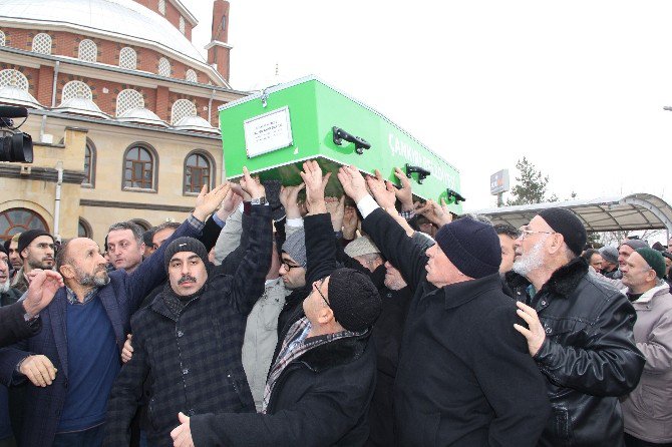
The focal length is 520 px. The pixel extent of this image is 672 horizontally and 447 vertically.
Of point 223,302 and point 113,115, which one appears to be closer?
point 223,302

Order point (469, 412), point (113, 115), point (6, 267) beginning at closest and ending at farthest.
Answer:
point (469, 412)
point (6, 267)
point (113, 115)

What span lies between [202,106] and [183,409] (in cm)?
3277

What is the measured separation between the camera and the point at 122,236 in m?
4.73

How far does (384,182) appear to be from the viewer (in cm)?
355

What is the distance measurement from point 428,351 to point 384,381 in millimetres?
846

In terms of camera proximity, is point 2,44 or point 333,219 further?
point 2,44

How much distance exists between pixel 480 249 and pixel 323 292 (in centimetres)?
79

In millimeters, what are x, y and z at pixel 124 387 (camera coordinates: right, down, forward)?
(-1293, 1004, 3189)

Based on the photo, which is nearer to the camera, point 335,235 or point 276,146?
point 276,146

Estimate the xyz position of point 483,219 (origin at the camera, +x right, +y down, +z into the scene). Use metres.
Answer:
(1.12, -0.03, 3.93)

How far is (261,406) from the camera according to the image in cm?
325

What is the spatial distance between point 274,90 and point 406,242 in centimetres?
122

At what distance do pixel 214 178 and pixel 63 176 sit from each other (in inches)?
316

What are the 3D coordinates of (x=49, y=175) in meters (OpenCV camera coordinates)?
(-11.98, -1.99, 21.78)

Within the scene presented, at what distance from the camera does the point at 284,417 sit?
2.23 meters

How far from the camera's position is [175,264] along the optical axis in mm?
3311

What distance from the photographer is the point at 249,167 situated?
10.8 ft

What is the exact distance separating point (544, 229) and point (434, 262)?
788mm

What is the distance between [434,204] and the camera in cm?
414

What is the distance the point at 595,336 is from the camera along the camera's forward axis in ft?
8.46

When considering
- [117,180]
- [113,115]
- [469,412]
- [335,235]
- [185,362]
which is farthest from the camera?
[113,115]

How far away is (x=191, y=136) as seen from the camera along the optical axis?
91.6 feet
